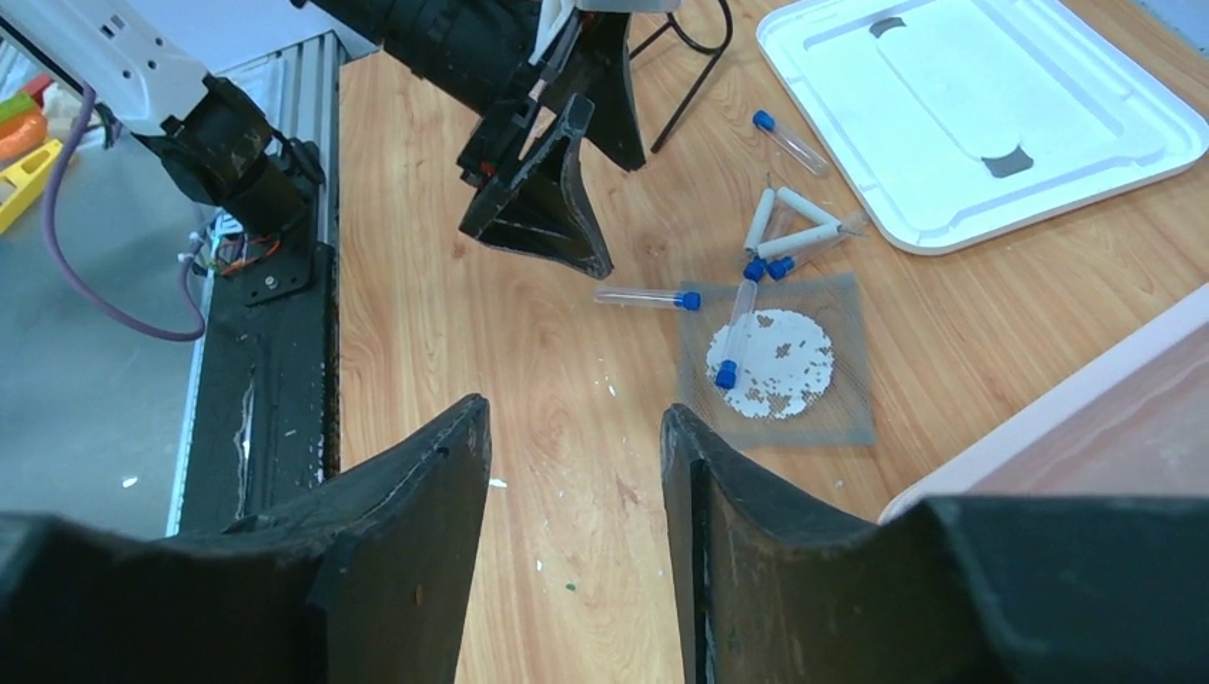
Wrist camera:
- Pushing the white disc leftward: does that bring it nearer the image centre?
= yes
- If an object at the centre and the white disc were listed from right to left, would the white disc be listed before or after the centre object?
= before
